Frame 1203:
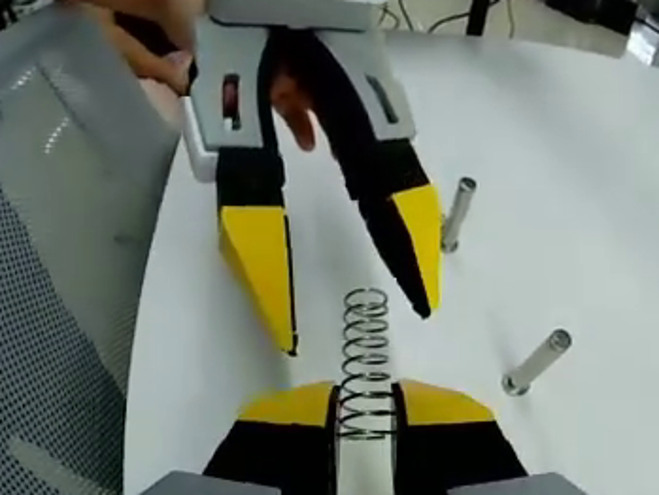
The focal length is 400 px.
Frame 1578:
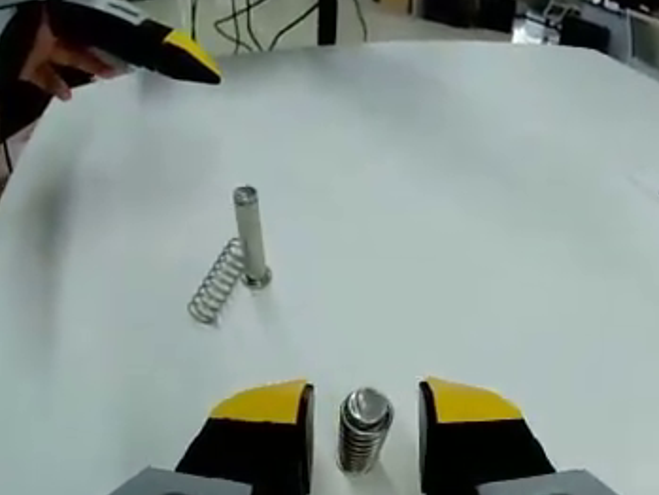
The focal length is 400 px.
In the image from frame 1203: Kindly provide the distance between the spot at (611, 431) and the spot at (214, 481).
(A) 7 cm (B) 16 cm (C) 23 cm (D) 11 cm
(C) 23 cm

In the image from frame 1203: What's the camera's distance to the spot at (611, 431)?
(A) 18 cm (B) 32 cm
(A) 18 cm

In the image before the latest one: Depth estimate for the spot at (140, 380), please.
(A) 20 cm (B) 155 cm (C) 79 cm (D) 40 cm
(A) 20 cm

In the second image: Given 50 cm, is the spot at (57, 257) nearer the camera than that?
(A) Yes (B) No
(A) Yes

